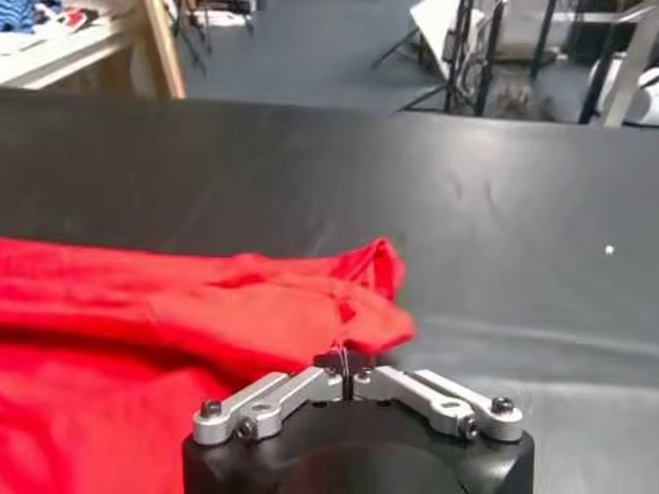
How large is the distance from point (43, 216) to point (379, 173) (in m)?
0.328

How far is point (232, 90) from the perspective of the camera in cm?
295.5

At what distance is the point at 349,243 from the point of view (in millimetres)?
373

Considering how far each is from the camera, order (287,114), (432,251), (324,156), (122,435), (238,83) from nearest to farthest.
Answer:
(122,435), (432,251), (324,156), (287,114), (238,83)

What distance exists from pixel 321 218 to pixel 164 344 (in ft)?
0.608

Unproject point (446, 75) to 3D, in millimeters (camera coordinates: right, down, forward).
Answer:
(755, -1105, 2885)

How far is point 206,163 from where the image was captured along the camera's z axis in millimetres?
482

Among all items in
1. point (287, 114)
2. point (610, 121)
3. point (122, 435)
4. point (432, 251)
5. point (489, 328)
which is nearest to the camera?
point (122, 435)

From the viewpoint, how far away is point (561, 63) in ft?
10.281

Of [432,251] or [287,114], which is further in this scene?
[287,114]

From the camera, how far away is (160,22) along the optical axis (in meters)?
1.017

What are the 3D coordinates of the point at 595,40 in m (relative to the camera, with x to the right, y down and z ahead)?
(1.902, -1.472, 3.196)

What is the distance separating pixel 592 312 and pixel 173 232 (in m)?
0.336

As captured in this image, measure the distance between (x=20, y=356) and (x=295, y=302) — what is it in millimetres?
181

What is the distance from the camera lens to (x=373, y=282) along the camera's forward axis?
1.001 ft

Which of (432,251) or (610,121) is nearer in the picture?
(432,251)

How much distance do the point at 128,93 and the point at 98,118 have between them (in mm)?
744

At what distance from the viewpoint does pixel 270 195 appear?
43.2 centimetres

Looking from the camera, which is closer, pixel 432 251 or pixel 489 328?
pixel 489 328

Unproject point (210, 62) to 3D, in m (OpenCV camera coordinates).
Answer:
(-0.920, -1.419, 3.400)

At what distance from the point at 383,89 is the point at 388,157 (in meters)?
2.593

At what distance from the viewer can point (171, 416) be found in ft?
0.839

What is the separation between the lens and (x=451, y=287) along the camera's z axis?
330 mm
